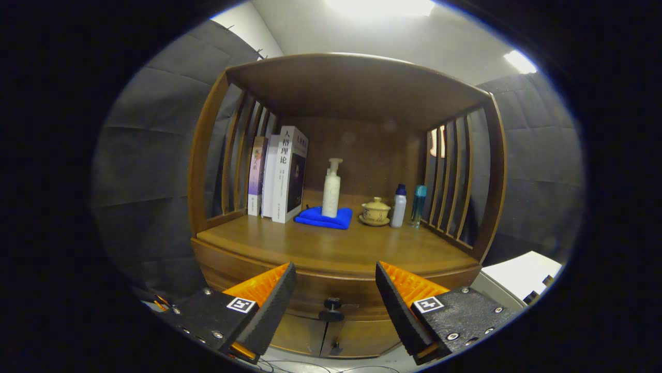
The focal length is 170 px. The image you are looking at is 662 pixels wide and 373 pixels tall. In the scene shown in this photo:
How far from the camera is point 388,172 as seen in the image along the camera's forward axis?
542 mm

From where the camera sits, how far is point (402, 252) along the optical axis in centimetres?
28.4

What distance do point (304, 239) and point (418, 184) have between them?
1.437 ft

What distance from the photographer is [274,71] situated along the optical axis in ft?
0.749

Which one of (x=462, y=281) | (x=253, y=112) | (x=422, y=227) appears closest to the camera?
(x=462, y=281)

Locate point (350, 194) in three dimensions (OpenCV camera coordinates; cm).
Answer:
(5.2, 0.2, 55.5)

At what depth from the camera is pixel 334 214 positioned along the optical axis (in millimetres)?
456

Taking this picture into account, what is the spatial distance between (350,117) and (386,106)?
0.479 feet

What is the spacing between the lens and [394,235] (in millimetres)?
377

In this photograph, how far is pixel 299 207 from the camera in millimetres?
520

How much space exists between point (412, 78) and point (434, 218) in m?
0.415

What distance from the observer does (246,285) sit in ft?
0.302

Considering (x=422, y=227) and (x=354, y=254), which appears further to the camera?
(x=422, y=227)

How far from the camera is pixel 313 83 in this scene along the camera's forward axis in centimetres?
28.8

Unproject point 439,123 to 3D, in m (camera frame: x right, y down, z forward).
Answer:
(0.314, -0.243, 0.398)

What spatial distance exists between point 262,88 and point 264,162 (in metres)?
0.219

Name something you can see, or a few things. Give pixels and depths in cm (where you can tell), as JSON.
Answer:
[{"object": "countertop", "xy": [331, 248], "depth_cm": 28.8}, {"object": "drawer knob", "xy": [331, 309]}]

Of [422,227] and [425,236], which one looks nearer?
[425,236]
